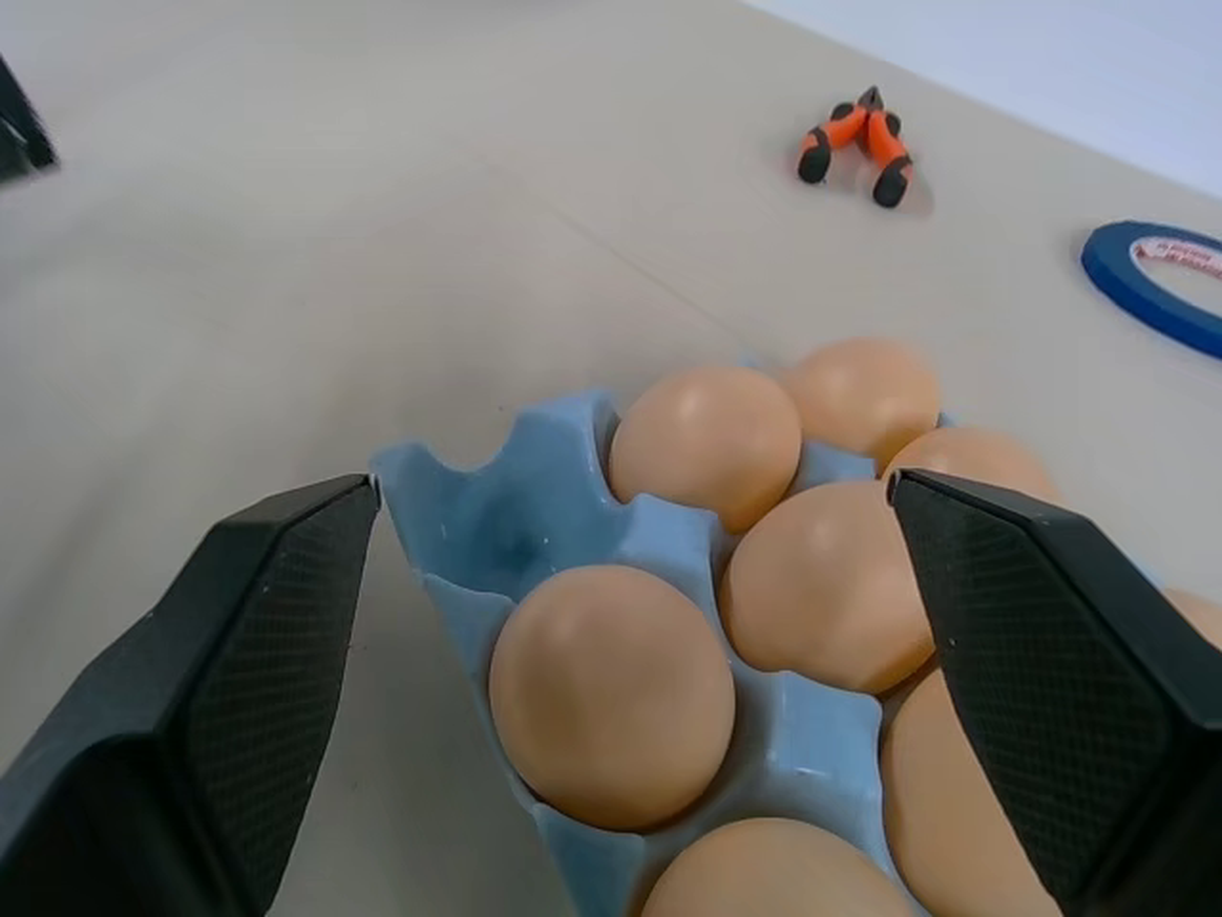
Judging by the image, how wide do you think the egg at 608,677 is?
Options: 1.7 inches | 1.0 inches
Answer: 1.7 inches
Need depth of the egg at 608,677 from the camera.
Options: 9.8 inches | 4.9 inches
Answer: 4.9 inches
